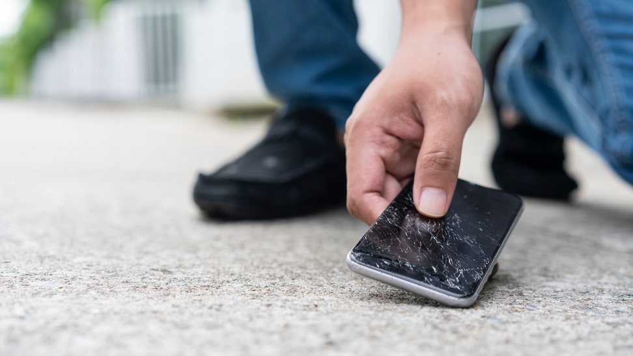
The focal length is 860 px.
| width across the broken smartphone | 6.6 centimeters |
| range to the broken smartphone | 43.4 centimeters |
